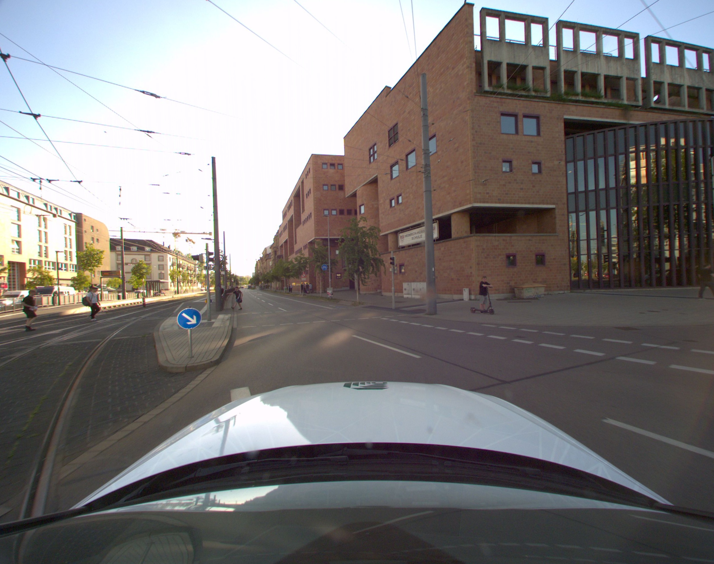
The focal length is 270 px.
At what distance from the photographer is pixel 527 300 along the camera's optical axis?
17.1m

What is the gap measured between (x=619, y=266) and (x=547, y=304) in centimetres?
984

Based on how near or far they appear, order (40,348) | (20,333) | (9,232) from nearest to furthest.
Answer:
(40,348) → (20,333) → (9,232)

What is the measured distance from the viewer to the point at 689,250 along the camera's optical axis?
18.5 m

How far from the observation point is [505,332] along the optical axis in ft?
27.0

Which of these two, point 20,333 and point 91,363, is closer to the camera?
point 91,363

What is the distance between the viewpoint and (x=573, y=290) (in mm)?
20065

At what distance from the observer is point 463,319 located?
11.4 metres

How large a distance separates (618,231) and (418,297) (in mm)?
14858

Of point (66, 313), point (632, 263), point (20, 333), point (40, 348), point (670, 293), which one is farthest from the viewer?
point (632, 263)

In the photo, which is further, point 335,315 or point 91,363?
point 335,315

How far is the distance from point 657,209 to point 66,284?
91858mm

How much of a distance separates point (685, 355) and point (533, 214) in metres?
18.6

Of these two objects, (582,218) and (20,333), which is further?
(582,218)

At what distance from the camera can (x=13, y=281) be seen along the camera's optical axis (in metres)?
44.9

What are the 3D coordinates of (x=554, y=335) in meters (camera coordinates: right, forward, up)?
(5.53, 7.68, -1.55)

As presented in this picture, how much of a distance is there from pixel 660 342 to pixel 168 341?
12.6m

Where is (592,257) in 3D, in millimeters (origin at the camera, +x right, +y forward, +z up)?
(16926, 19637, 1640)

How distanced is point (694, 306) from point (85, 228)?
9581 centimetres

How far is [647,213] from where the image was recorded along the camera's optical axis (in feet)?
61.7

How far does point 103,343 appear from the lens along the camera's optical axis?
8.50 meters

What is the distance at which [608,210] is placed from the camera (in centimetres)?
1928

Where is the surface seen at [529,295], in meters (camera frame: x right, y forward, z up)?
(10.91, 17.40, -0.95)
